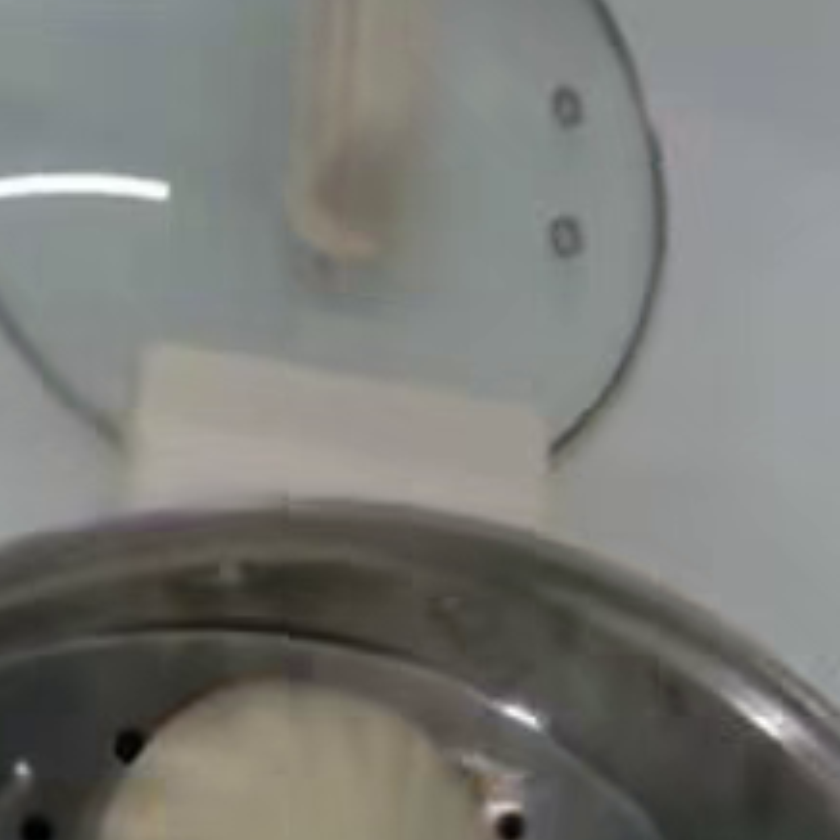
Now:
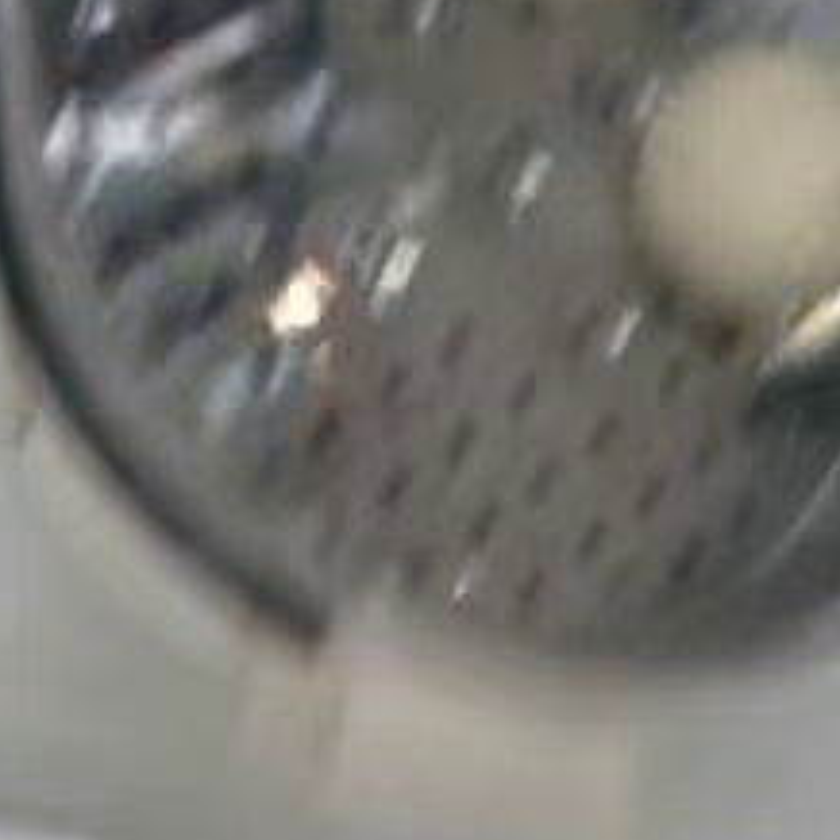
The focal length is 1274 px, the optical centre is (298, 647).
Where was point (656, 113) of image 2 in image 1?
out of view
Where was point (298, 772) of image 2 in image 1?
out of view
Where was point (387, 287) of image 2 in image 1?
out of view
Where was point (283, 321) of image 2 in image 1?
out of view
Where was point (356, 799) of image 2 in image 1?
out of view
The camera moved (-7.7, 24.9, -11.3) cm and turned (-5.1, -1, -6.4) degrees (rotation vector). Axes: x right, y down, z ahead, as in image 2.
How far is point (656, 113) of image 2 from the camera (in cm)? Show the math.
Match in image 1: out of view, so can't triangulate
Estimated depth ≈ 36.5 cm
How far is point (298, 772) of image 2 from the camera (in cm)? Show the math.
Match in image 1: out of view, so can't triangulate
Estimated depth ≈ 48.6 cm
